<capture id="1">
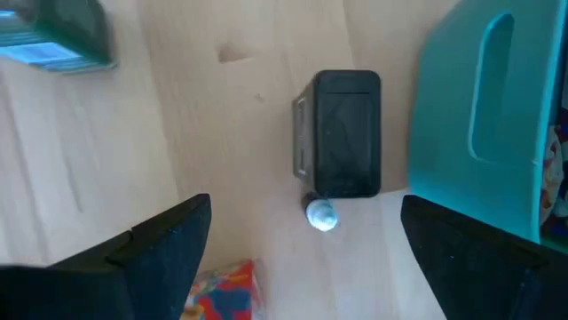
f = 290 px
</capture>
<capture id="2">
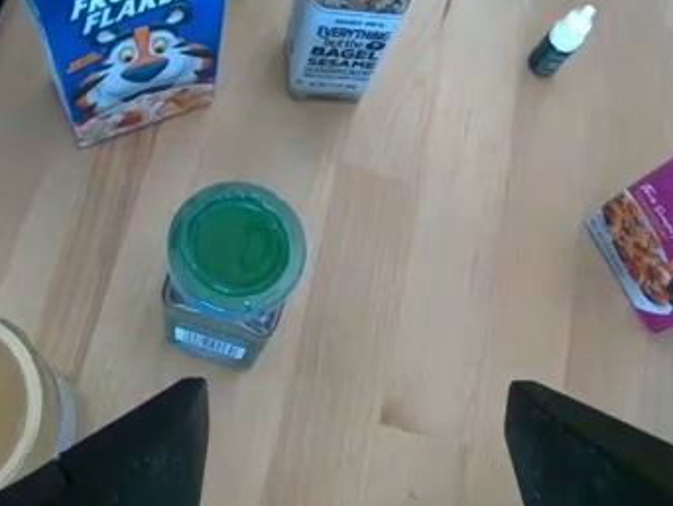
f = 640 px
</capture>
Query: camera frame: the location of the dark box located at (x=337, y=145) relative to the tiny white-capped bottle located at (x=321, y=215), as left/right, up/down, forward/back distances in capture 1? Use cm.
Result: Right by 0.0 centimetres / up by 4.0 centimetres / back by 4.9 centimetres.
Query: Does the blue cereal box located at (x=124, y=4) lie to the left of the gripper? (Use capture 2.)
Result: Yes.
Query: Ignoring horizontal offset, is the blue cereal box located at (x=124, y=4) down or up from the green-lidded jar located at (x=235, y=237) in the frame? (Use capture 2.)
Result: Up.
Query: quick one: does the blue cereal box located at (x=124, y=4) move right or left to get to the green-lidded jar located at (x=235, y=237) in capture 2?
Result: Right.
